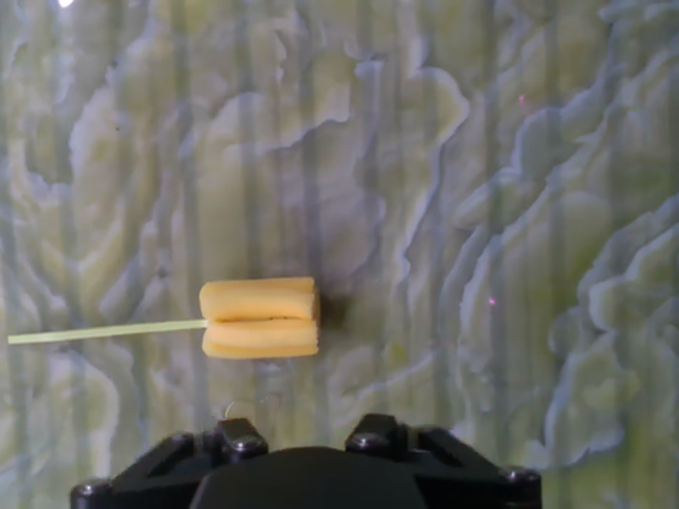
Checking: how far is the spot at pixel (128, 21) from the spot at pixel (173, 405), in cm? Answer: Best guess: 25 cm.
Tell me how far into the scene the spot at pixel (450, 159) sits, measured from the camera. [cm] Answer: About 41 cm from the camera.
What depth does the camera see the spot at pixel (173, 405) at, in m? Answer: Around 0.42 m.
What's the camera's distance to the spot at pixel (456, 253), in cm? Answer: About 42 cm from the camera.
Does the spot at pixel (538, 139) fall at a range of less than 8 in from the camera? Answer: nope
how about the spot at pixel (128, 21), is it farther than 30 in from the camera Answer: nope
